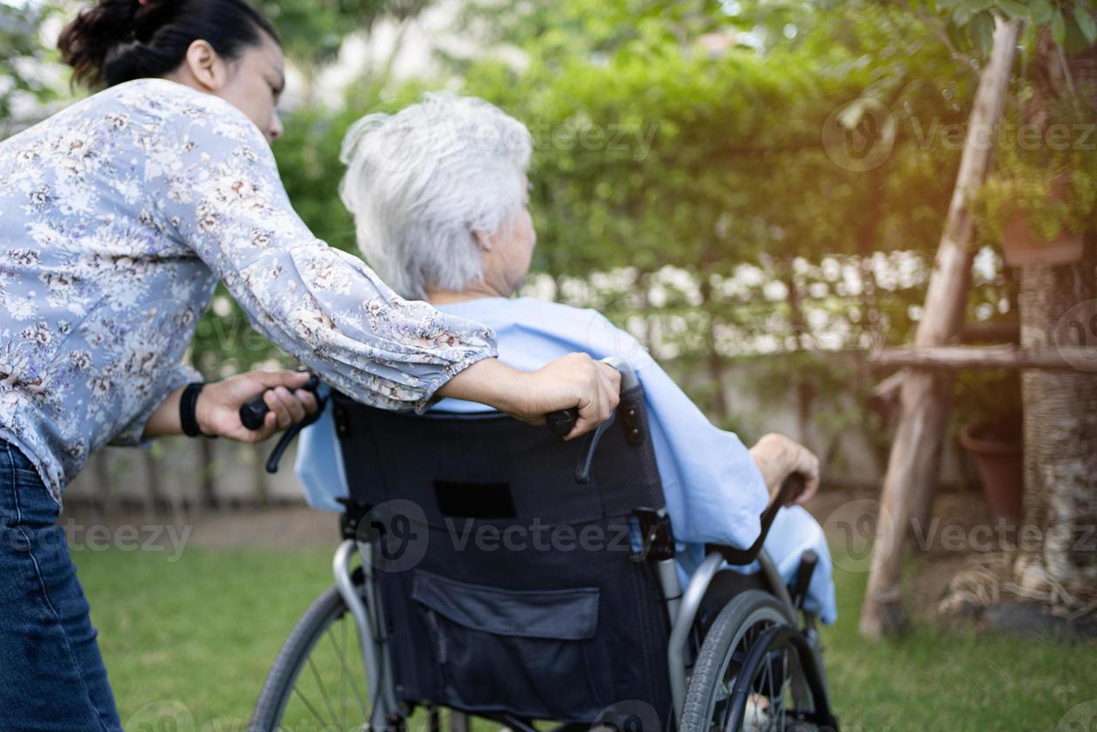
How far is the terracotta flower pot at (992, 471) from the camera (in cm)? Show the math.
Opposite edges: (974, 423), (1019, 521)
Real size ≈ 37.8 cm
Apparent size = √((1019 - 974)² + (521 - 423)²) = 108 px
Focal length ≈ 1060 px
Depth = focal length × real size / apparent size = 1060 × 37.8 / 108 = 371.0 cm
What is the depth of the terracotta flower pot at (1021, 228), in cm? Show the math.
Opposite edges: (1059, 176), (1059, 265)
Real size ≈ 24.8 cm
Apparent size = 265 - 176 = 89 px
Depth = focal length × real size / apparent size = 1060 × 24.8 / 89 = 295.4 cm
